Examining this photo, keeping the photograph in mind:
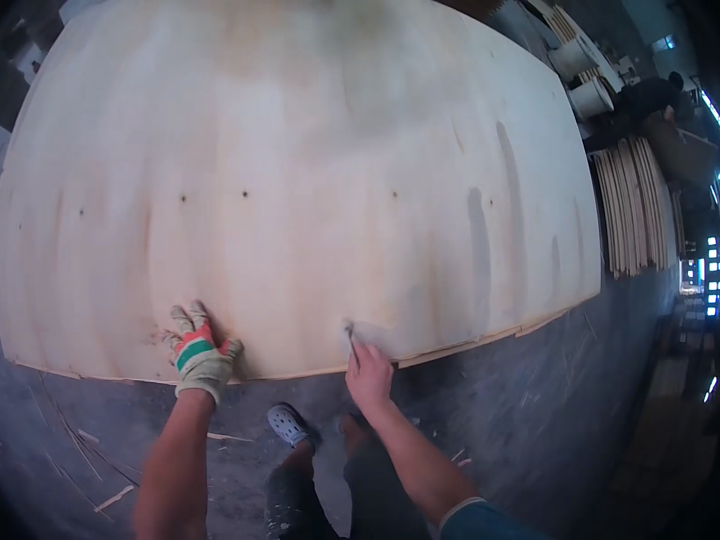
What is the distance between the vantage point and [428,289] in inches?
25.03

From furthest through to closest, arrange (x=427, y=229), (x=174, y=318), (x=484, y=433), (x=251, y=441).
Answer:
(x=484, y=433), (x=251, y=441), (x=427, y=229), (x=174, y=318)

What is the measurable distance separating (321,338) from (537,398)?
2161 millimetres

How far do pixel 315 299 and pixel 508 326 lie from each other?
1.935ft

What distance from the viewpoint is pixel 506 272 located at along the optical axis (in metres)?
0.735

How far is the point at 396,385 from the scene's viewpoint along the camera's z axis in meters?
1.211

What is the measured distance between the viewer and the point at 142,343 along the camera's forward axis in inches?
16.53

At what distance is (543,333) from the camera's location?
170.3cm

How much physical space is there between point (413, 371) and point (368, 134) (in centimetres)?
105.9

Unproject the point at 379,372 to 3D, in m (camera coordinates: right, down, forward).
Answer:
(0.035, 0.184, 0.469)

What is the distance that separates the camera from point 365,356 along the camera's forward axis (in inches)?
19.28

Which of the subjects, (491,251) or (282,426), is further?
(282,426)

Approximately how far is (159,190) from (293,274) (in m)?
0.333

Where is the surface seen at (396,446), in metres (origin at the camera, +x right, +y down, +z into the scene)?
(0.062, 0.298, 0.395)

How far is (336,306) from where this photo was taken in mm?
565

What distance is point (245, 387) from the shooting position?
990mm

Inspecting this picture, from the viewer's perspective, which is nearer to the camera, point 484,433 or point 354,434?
point 354,434

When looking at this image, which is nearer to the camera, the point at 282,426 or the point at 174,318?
the point at 174,318

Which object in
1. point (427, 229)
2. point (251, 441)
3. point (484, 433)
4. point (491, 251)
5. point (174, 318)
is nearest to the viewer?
point (174, 318)

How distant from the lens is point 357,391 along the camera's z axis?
0.466 metres

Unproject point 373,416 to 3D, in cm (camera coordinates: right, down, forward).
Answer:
(2.4, 25.8, 43.8)

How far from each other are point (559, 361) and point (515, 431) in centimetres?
71.1

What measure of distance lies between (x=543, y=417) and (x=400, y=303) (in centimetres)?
244.4
